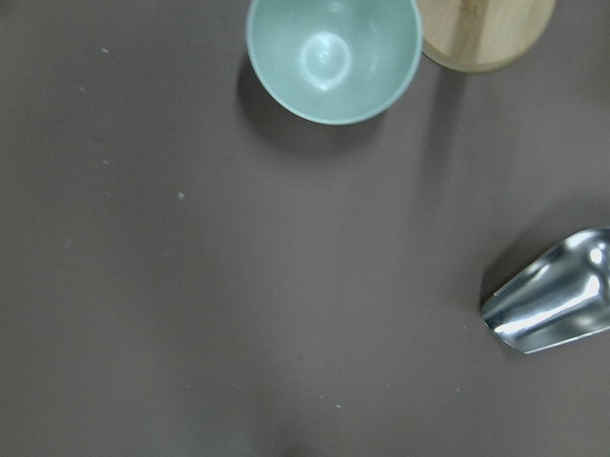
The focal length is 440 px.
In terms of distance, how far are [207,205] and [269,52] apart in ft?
0.455

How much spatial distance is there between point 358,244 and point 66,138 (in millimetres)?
270

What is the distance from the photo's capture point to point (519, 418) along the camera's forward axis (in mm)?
437

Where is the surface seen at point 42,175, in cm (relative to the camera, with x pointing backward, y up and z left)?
(-37.4, 4.4, 22.4)

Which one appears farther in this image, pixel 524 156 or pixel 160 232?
pixel 524 156

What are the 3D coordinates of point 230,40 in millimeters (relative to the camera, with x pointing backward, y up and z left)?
(-380, 161, 66)

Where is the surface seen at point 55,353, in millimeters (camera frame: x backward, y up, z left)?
(-386, -111, 220)

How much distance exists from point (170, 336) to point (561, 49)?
0.449 metres

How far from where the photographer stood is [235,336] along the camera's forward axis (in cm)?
40.1

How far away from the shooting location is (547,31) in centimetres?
41.0

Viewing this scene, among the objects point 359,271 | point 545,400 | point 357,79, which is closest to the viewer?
point 357,79

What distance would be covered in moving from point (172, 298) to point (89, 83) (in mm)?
197

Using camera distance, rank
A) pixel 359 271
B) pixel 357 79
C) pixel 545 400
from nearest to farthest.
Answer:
pixel 357 79, pixel 359 271, pixel 545 400

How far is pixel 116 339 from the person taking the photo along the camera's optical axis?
391 mm

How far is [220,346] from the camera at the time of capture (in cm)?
40.0

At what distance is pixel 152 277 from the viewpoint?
39.0 cm

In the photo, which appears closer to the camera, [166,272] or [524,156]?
[166,272]

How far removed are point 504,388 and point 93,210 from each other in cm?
41.9

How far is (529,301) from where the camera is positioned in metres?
0.409

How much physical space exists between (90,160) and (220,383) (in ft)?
0.749

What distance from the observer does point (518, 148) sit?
41.5 centimetres

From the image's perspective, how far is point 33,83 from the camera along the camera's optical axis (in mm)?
367

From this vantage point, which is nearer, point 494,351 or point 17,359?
point 17,359
